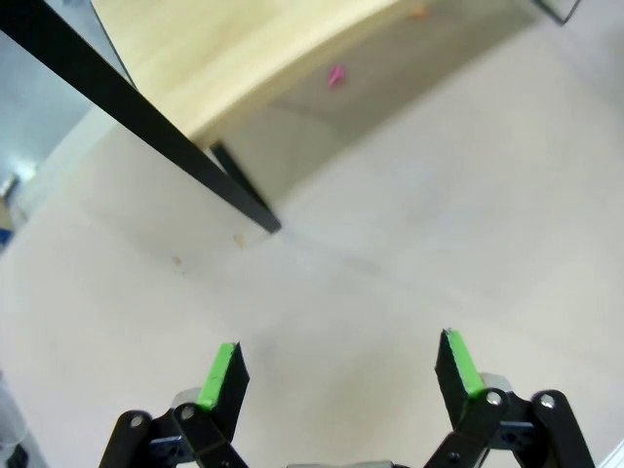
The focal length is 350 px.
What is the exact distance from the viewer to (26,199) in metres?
1.415

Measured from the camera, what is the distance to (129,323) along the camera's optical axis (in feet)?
0.946

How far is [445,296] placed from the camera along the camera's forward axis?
0.867 feet

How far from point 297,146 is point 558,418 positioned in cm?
27.1

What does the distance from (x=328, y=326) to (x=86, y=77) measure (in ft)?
0.782

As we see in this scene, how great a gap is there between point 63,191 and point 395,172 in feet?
1.135

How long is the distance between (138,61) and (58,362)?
32.2 cm

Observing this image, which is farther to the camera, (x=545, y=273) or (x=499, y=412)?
(x=545, y=273)

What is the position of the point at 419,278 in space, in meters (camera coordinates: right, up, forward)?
(0.085, -0.030, 0.268)

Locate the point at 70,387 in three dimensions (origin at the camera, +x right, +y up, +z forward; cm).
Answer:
(-25.2, -15.4, 28.6)

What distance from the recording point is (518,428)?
3.04 inches

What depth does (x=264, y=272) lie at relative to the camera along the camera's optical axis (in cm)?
28.3

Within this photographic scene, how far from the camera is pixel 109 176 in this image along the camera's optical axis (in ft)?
1.037

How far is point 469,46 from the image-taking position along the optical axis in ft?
0.955

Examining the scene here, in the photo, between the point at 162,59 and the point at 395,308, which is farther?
the point at 395,308

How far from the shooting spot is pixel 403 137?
0.939 ft

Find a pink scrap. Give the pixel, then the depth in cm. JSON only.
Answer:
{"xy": [335, 75], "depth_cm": 30.3}
